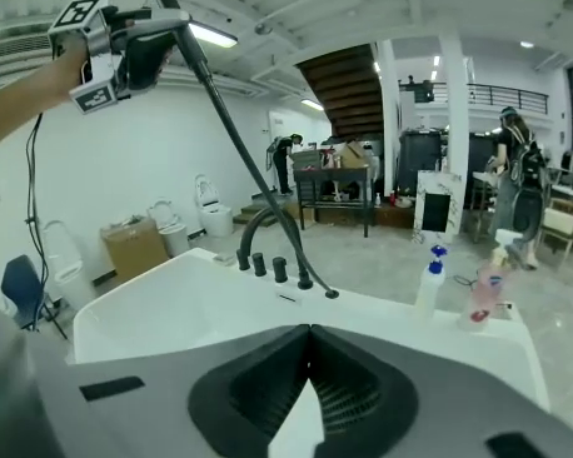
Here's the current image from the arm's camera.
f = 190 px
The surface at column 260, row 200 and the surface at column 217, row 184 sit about 106.7 centimetres from each other.
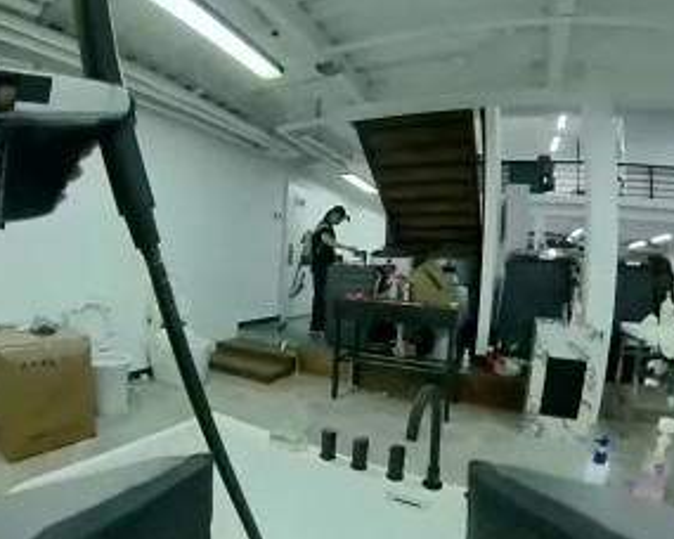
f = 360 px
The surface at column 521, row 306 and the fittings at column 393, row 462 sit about 249.3 centimetres from each other.
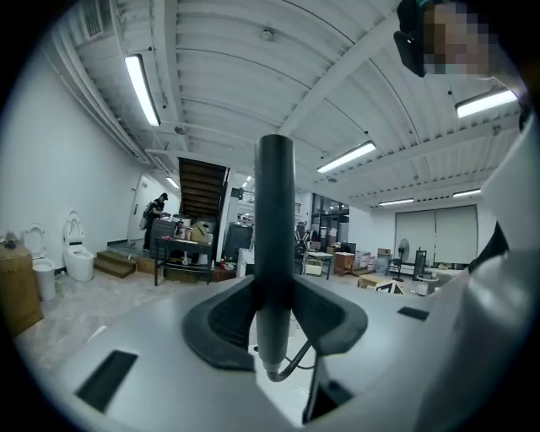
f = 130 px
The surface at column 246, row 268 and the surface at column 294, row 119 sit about 253.5 centimetres from each other.
